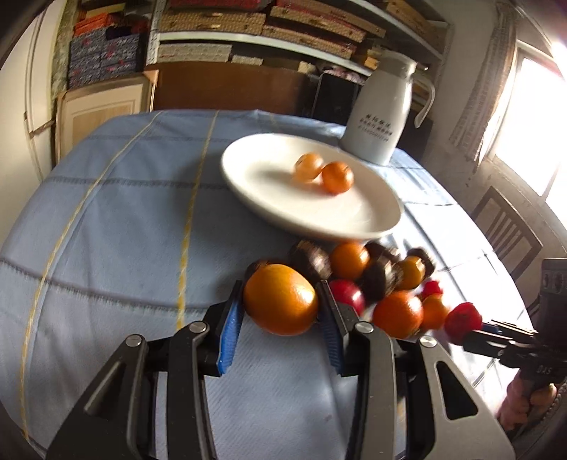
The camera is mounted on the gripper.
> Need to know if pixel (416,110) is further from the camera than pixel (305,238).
yes
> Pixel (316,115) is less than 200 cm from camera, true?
yes
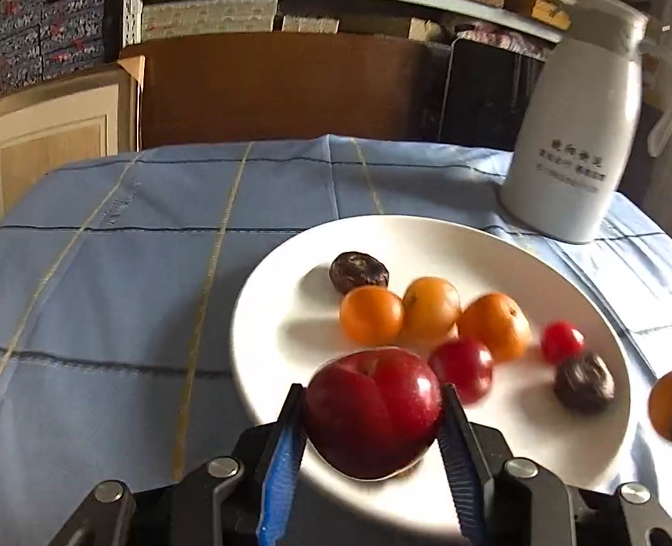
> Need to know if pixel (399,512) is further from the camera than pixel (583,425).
no
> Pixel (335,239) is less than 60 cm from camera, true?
yes
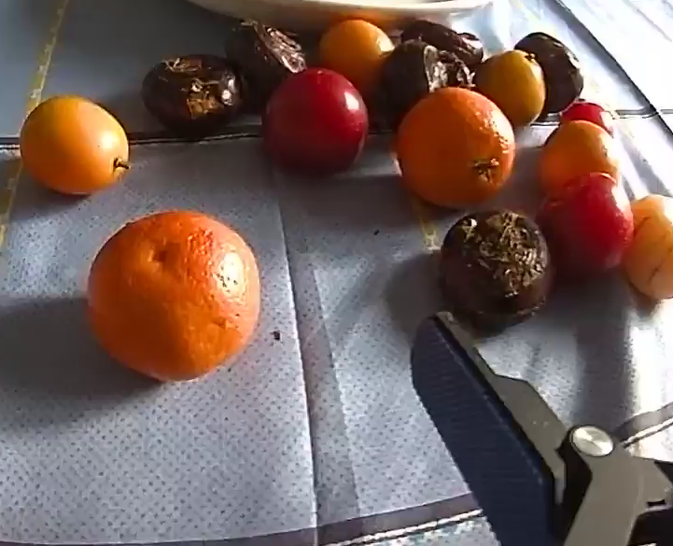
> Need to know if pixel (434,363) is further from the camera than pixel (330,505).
no
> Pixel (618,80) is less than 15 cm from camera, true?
no
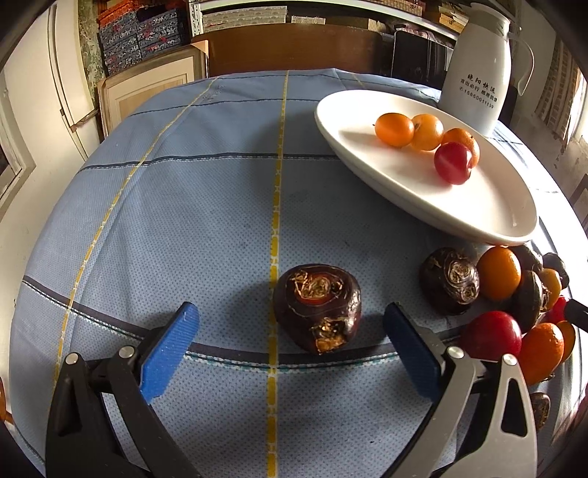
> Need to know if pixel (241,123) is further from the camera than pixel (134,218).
yes
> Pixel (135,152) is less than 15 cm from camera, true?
no
